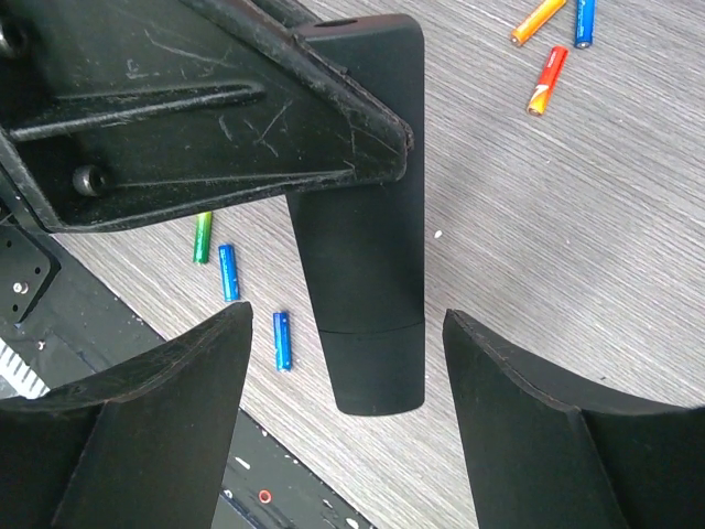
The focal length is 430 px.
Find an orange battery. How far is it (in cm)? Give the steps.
Location: (559, 54)
Edge pixels: (533, 115), (561, 47)
Apparent span = √((561 − 533)² + (115 − 47)²) = 74 px
Physical span ≈ 4.4 cm
Depth = focal length × physical span / apparent span = 430 × 4.4 / 74 = 25.6 cm
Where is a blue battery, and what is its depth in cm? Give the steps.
Location: (282, 342)
Edge pixels: (280, 313), (284, 370)
Apparent span = √((284 − 280)² + (370 − 313)²) = 57 px
Physical span ≈ 4.1 cm
Depth = focal length × physical span / apparent span = 430 × 4.1 / 57 = 30.9 cm
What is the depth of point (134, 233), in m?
0.35
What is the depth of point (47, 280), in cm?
36.5
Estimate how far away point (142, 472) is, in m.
0.07
